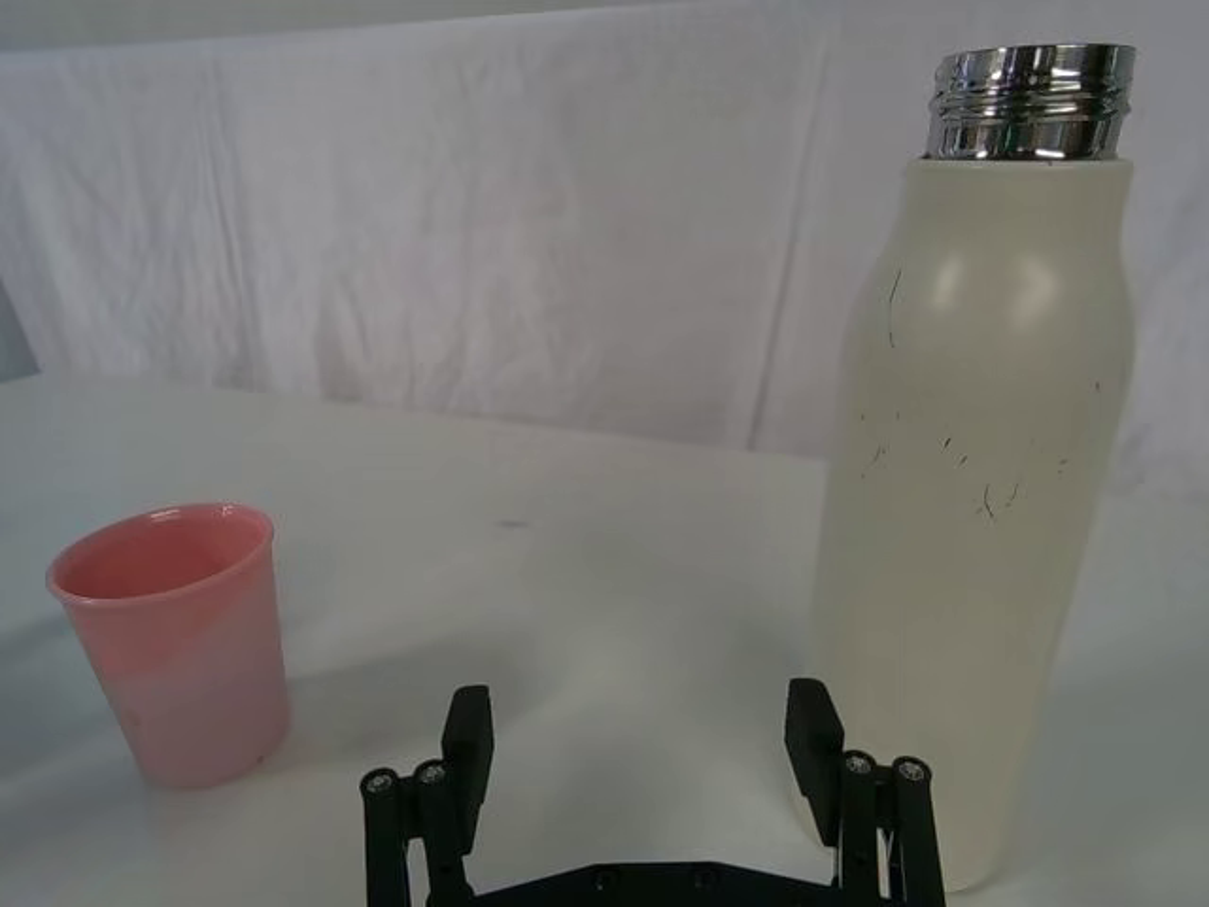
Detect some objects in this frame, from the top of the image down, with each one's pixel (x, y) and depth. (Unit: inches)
- white curtain: [664, 220], 22.7 in
- cream metal bottle: [987, 359], 6.4 in
- pink plastic cup: [172, 611], 9.0 in

